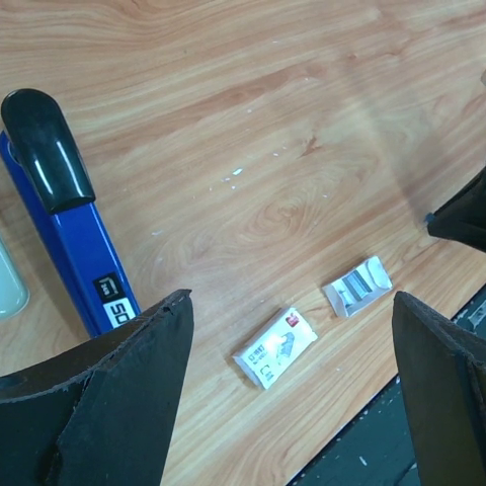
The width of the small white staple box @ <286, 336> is 3.1 cm.
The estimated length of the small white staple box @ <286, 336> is 5.6 cm.
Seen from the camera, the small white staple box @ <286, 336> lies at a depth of 31.0 cm.
